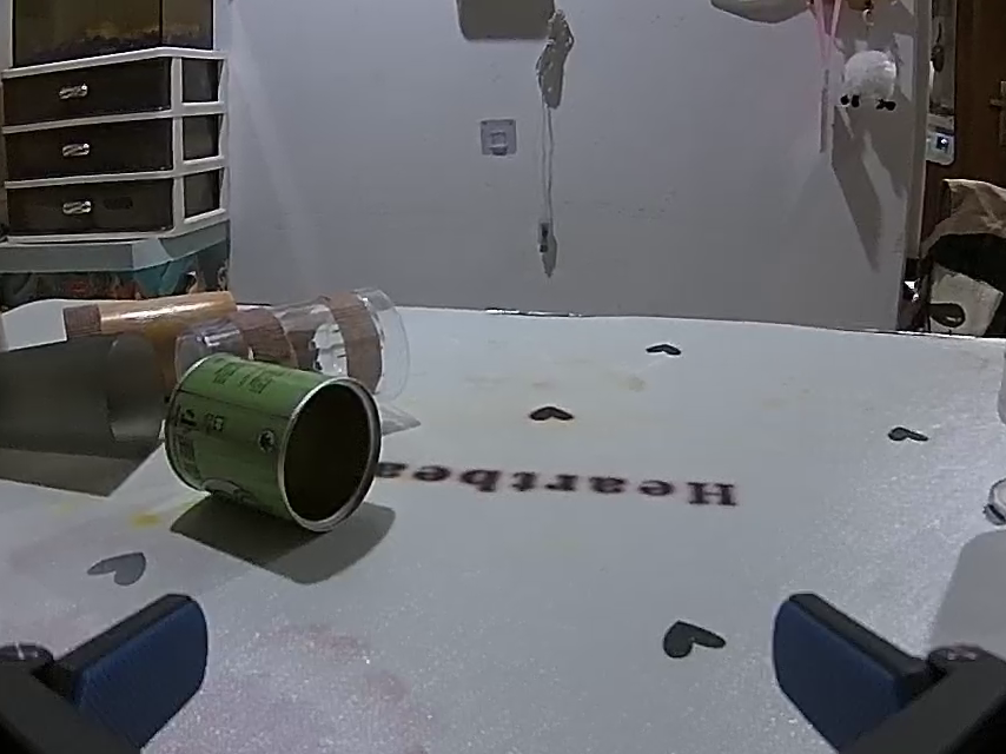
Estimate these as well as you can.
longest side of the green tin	105 millimetres
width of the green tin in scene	66 millimetres
